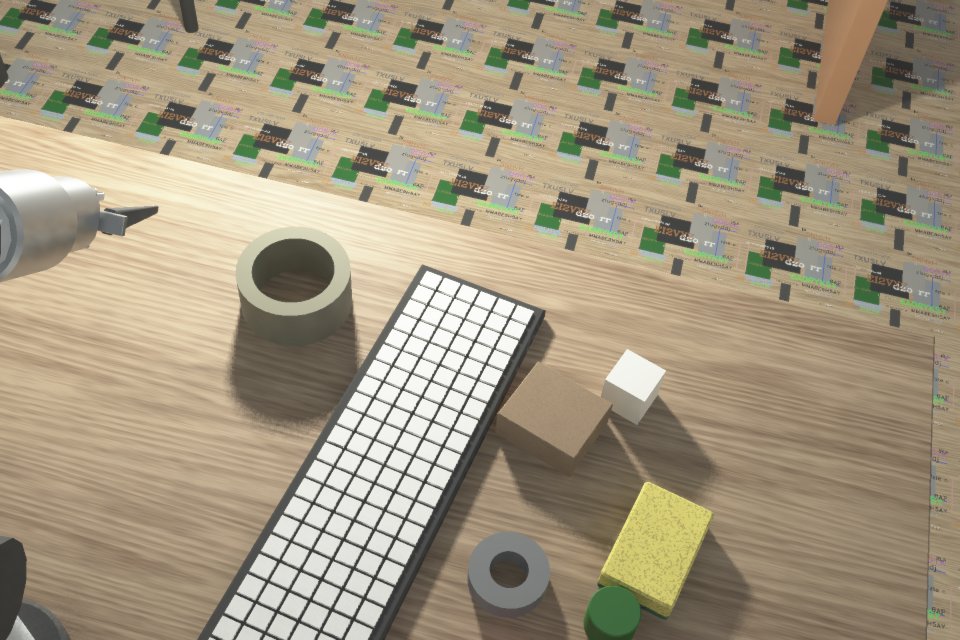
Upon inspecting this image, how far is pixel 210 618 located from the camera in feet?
2.940

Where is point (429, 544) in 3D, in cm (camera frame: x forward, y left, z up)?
(94.4, 4.2, -18.5)

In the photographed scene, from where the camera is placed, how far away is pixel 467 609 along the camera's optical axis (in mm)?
926

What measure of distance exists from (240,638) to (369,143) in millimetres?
1413

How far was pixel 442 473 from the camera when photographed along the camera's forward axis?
978 mm

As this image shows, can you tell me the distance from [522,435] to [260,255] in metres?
0.300

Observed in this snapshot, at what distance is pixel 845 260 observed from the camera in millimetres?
2069

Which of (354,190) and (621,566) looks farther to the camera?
(354,190)

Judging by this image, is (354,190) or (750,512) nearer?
(750,512)

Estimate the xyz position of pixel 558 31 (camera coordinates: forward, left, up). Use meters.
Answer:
(2.393, -0.164, 0.602)

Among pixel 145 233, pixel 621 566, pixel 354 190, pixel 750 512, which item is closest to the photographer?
pixel 621 566

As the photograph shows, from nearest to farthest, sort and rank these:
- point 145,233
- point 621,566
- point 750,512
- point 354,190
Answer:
point 621,566 → point 750,512 → point 145,233 → point 354,190

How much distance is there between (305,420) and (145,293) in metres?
0.212

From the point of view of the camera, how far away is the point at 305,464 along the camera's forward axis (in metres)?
0.979

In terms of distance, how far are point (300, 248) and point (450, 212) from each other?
1.004 meters

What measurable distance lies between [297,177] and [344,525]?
1264 millimetres

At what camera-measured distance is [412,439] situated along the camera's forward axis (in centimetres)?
99.6

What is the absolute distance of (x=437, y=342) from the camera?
1.058 meters

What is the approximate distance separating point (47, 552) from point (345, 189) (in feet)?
4.091

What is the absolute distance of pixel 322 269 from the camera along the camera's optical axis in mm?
1107

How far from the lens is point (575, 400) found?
1.009 meters

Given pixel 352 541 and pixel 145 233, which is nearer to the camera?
pixel 352 541

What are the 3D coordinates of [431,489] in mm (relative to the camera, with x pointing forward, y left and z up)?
(969, 41, -143)
